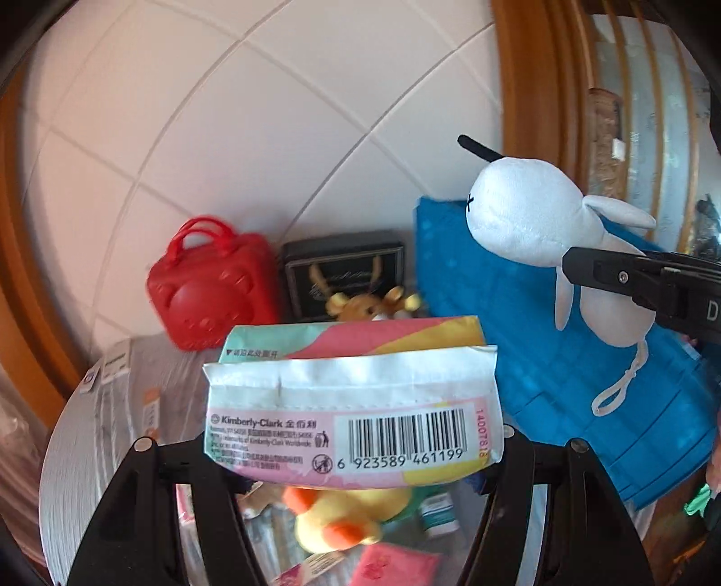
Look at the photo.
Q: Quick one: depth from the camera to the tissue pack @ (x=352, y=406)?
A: About 2.8 inches
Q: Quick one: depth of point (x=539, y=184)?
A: About 4.1 inches
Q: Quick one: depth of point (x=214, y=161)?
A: About 20.3 inches
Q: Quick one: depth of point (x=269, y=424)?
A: About 2.7 inches
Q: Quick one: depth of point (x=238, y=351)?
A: About 3.2 inches
